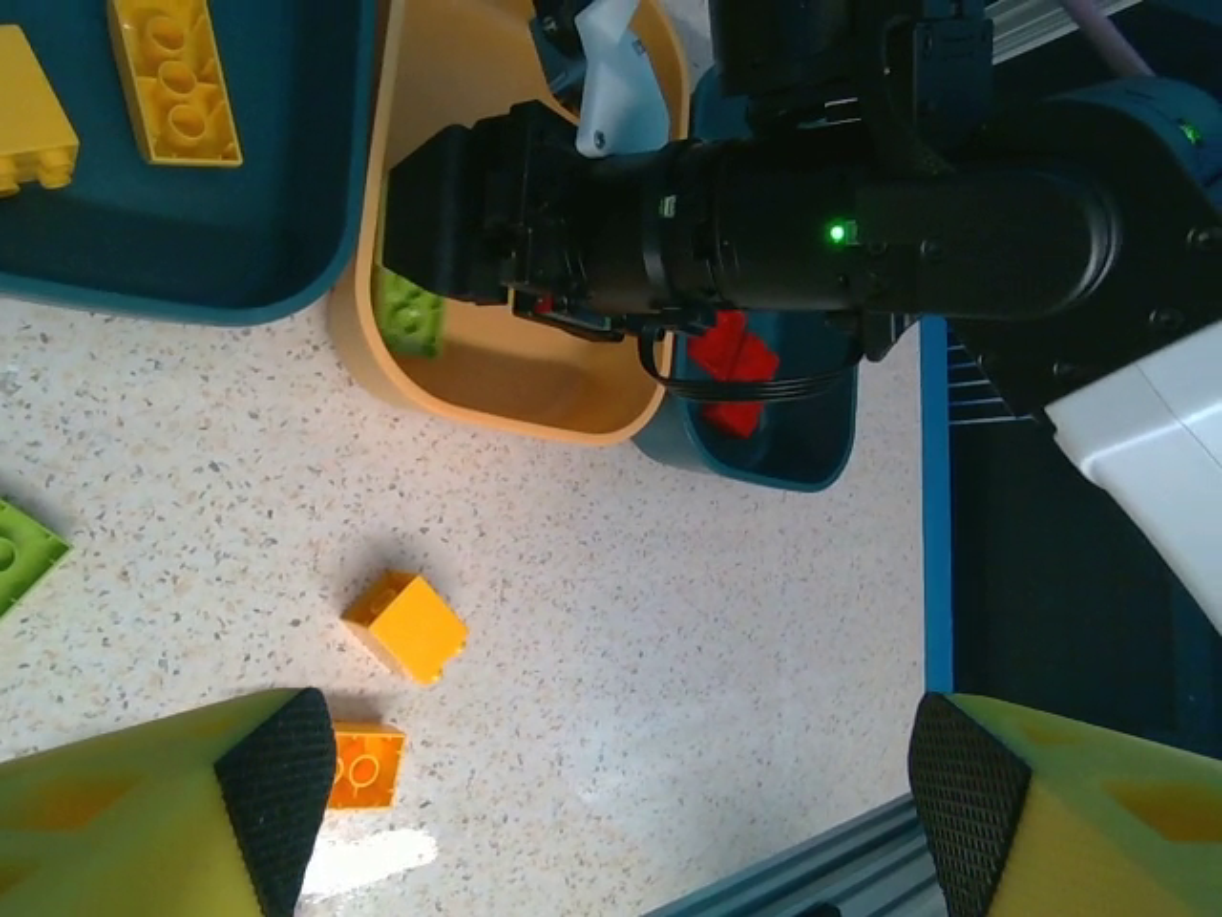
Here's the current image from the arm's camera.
### Give your best guess for how wide the square yellow brick located at [401, 619] is.
[A] 212mm
[B] 101mm
[C] 48mm
[D] 23mm
[C]

### Depth to the square yellow brick located at [401, 619], please.
[A] 196mm
[B] 318mm
[B]

### In this picture, how far from the camera is the dark teal tray located at [210, 247]?
[A] 512mm
[B] 300mm
[B]

